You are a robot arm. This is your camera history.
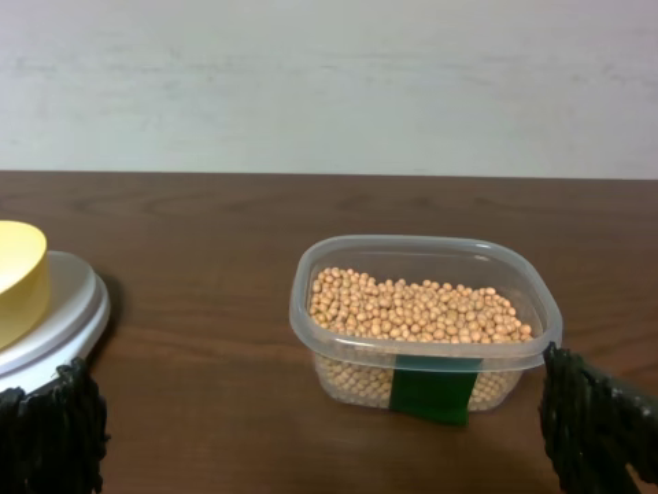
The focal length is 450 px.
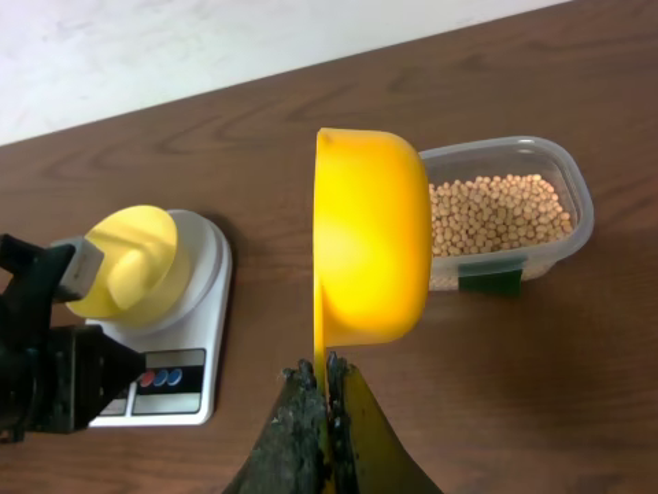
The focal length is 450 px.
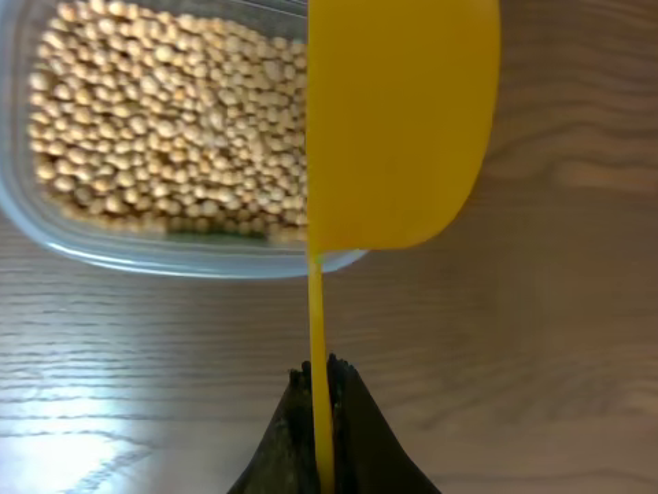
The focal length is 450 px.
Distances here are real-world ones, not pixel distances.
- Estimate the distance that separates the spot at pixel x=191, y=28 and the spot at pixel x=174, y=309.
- 0.146 m
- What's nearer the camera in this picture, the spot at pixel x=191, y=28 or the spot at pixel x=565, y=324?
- the spot at pixel x=191, y=28
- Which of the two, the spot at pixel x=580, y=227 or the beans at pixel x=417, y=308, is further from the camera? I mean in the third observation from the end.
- the spot at pixel x=580, y=227
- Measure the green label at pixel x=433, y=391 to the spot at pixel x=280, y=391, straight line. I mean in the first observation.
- 0.103 m
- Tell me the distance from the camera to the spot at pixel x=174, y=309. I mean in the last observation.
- 0.249 m
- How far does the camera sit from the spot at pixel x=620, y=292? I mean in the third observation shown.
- 0.357 m
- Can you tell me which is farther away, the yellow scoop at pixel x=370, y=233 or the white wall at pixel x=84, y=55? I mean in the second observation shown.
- the white wall
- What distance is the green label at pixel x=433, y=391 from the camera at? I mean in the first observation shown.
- 0.265 m
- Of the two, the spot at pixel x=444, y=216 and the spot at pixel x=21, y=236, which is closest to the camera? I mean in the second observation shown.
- the spot at pixel x=444, y=216
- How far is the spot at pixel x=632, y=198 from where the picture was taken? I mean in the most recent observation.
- 0.345 m
